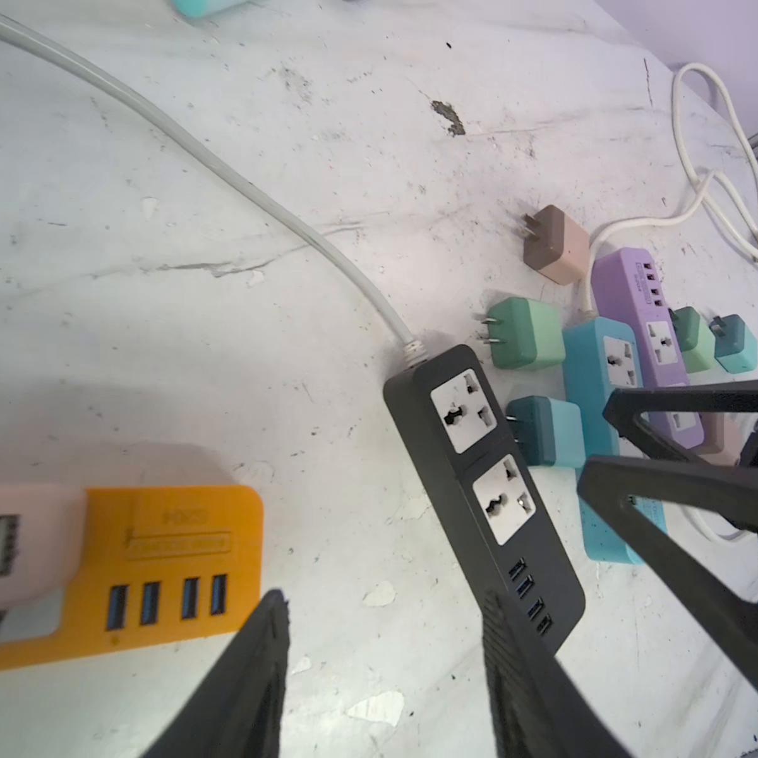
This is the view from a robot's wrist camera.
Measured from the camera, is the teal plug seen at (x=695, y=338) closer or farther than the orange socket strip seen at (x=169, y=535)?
farther
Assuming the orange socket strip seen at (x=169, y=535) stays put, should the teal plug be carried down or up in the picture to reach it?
down
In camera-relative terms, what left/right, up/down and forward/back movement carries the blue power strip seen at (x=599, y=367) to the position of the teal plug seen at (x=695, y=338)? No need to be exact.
right: 13 cm, then up: 3 cm, then forward: 9 cm
